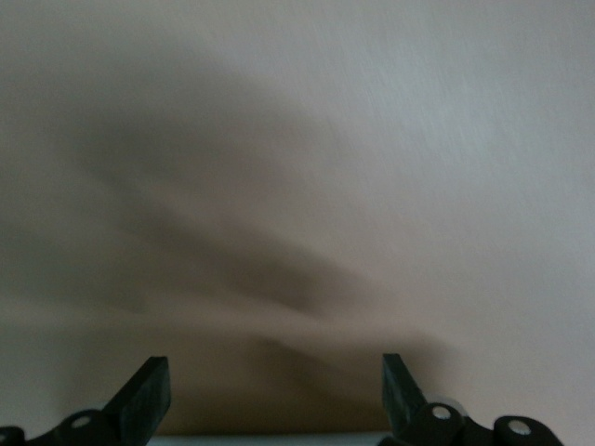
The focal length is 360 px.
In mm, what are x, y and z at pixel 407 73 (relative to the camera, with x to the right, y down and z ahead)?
(50, -71, 165)

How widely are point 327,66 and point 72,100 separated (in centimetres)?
12.0

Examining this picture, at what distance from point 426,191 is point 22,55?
0.200 m

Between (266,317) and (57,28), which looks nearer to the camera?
(57,28)

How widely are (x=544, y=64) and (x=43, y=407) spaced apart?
343mm

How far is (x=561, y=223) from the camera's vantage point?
19.1 cm

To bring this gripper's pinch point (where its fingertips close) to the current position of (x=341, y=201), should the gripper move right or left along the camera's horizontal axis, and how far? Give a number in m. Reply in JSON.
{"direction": "right", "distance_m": 0.032}

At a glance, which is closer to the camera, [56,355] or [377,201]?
[377,201]

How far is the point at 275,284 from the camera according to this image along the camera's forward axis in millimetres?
201

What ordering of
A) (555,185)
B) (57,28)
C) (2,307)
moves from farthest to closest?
1. (2,307)
2. (555,185)
3. (57,28)

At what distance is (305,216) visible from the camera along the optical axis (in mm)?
188

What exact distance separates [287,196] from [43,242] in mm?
134

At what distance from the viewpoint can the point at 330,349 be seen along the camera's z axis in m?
0.216

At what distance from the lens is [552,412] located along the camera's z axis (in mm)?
235

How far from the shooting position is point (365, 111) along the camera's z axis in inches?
6.73

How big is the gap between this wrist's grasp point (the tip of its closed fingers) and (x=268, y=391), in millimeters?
76

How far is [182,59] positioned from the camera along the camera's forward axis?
162mm

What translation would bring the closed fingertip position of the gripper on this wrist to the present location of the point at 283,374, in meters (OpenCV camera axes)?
(0.000, 0.029, 0.058)

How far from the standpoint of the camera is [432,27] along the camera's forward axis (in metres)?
0.159

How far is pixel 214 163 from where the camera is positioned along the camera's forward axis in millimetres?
178

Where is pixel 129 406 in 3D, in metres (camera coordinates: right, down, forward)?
(-0.055, 0.058, 0.116)

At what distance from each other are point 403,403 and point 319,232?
9.6 centimetres

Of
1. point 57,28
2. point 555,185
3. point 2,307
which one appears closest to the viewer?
point 57,28

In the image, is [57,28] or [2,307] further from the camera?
[2,307]

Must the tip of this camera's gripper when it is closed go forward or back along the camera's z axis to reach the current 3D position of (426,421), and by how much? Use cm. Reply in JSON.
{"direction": "back", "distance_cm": 6.4}

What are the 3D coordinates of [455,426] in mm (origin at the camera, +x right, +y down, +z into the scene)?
(42, 55, 98)

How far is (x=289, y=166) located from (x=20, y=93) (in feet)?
0.424
